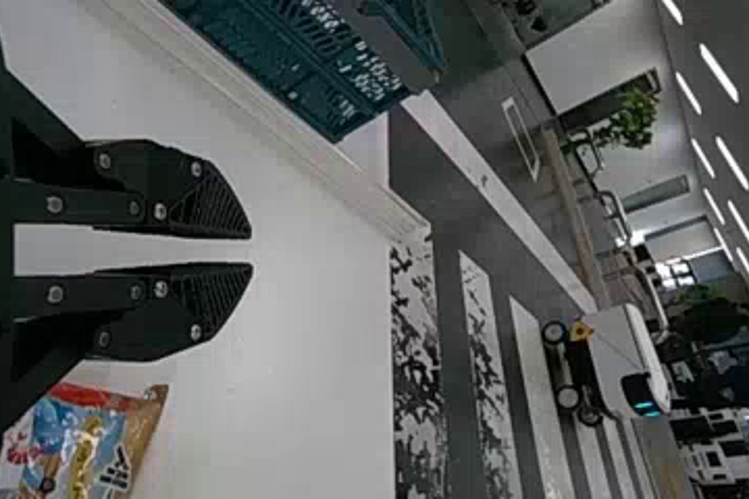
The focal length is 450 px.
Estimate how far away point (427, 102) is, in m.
3.379
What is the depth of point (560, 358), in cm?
381.2
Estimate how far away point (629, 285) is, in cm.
811.0
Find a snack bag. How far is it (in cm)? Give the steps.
Location: (94, 425)
Opposite edges: (32, 440), (146, 445)
Size in the image = √((146 − 32)² + (445 − 440)²) = 114 px
Real size ≈ 5.0 cm
Distance from the camera = focal length × real size / size in the image = 450 × 5.0 / 114 = 19.7 cm
